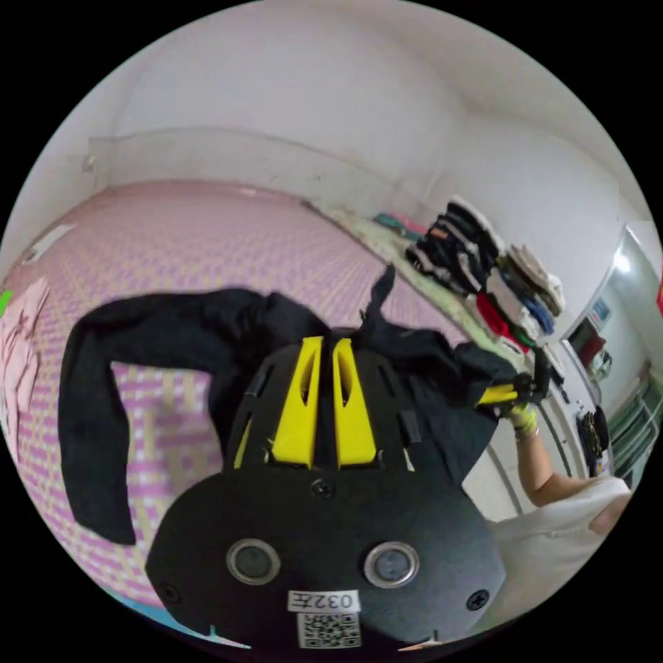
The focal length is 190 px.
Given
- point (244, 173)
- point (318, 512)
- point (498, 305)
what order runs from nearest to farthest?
point (318, 512) → point (498, 305) → point (244, 173)

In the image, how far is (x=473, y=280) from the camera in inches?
33.92

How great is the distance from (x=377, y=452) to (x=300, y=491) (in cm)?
3.0

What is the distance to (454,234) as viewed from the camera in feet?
2.450

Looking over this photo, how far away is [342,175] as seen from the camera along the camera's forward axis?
53.11 inches

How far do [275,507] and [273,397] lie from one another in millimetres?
46

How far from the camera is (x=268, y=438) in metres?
0.064

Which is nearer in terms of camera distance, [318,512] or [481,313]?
[318,512]

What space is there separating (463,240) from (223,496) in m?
1.056

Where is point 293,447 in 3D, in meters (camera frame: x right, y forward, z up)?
(-0.014, 0.062, -0.039)

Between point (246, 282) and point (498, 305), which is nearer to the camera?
point (246, 282)

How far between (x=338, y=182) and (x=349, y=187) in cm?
11.4

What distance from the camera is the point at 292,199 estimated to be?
4.426 ft

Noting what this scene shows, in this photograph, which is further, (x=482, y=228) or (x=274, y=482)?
(x=482, y=228)

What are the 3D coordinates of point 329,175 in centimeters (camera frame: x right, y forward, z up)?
(-3.1, 131.6, 140.2)

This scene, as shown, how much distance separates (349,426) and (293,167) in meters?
1.818

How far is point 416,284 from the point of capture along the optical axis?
0.795 metres

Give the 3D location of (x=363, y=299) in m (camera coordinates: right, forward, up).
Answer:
(0.090, 0.556, 0.115)

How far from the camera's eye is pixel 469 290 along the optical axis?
894 mm

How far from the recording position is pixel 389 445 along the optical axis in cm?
6.3

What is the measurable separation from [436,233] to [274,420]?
1.056 meters

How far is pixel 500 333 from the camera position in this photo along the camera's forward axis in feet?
1.912

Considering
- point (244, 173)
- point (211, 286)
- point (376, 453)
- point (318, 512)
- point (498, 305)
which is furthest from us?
point (244, 173)
